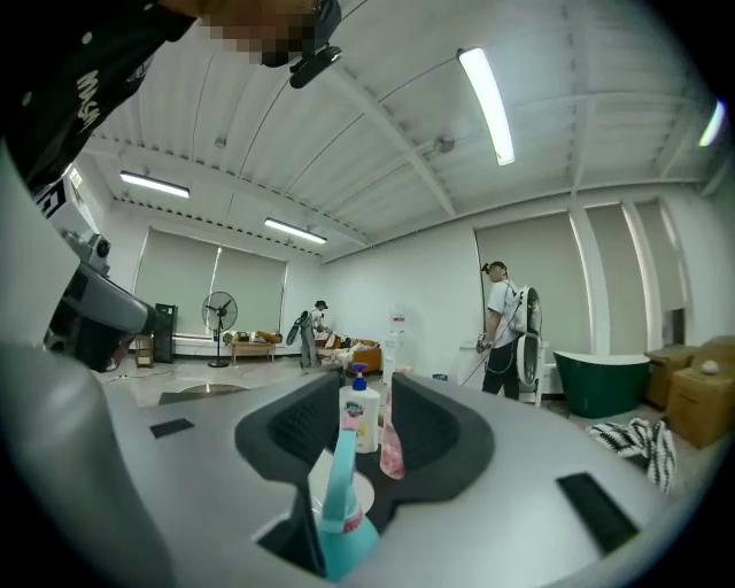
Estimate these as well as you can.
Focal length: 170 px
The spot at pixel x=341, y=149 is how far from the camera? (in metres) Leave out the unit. 1.632
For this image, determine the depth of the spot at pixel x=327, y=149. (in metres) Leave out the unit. 1.617
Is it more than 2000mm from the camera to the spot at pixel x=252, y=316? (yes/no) yes
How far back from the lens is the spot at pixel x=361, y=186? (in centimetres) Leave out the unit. 224.0
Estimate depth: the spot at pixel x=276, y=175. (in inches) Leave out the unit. 75.6
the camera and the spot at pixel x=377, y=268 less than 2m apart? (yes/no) no
